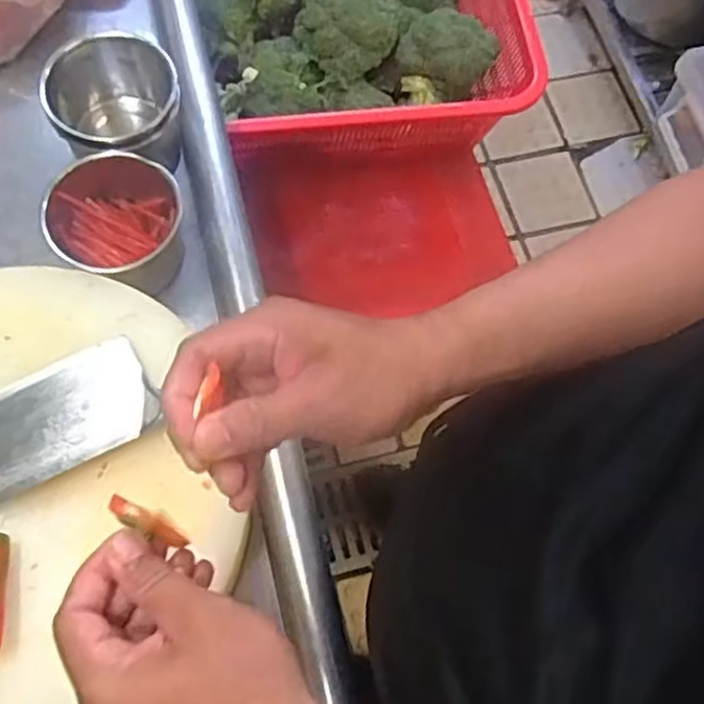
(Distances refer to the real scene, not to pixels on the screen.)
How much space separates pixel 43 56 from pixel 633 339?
72.4 cm

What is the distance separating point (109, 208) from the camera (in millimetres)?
666

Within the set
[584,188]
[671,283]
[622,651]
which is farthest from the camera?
[584,188]

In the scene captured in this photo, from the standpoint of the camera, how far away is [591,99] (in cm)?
169.8

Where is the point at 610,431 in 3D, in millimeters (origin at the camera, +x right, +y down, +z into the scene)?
(110, 34, 320)

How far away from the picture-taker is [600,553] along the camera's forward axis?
294 millimetres

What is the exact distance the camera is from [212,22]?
96.3cm

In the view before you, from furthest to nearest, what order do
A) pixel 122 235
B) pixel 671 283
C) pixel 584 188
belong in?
pixel 584 188 → pixel 122 235 → pixel 671 283

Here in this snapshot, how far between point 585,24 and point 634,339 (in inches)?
66.48

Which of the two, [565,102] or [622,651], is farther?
[565,102]

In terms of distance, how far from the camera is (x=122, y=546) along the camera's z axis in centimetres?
35.3

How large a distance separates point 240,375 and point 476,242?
68.1 centimetres

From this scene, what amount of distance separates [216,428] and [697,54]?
4.526 feet

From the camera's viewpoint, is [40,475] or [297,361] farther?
[40,475]

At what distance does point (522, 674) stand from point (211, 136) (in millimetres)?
574

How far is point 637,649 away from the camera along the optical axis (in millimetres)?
270

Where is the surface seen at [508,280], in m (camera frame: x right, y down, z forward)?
(0.084, -0.039, 0.399)

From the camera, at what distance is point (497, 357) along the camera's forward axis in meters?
0.386

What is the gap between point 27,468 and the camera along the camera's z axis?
0.543 meters

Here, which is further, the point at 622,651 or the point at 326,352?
the point at 326,352

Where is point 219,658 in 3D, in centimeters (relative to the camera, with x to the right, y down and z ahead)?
(-5.7, 13.0, 31.6)

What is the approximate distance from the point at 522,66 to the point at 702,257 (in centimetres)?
56.1

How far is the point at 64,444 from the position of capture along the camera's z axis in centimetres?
55.0
